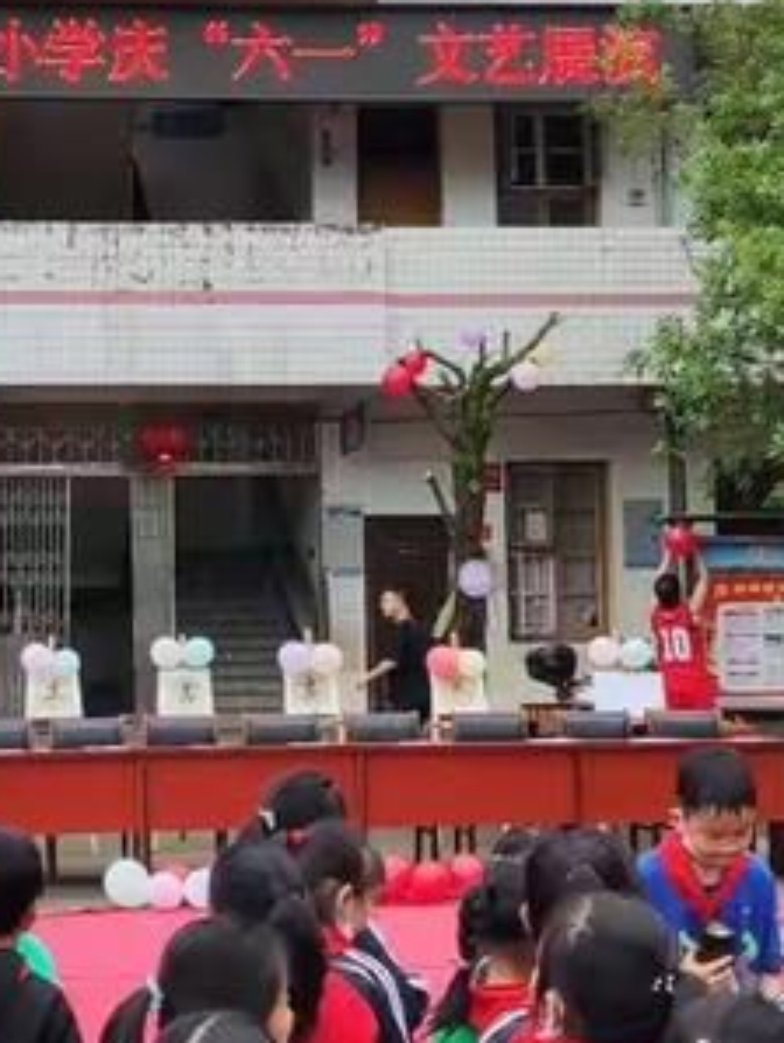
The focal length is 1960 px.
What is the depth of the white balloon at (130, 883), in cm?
968.8
